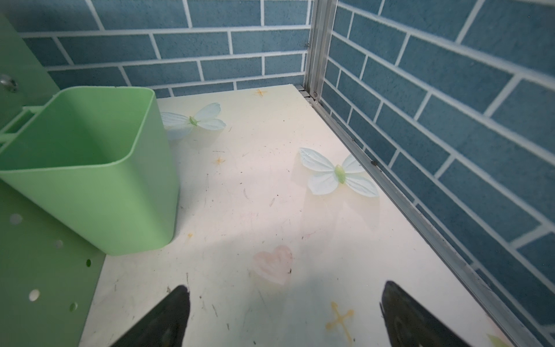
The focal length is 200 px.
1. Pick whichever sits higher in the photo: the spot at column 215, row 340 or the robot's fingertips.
the robot's fingertips
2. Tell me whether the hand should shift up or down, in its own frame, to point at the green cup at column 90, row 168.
up
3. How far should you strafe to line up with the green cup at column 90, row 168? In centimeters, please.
10.0cm left
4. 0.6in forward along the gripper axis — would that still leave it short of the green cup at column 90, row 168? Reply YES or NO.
YES
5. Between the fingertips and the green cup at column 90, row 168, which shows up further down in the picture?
the fingertips
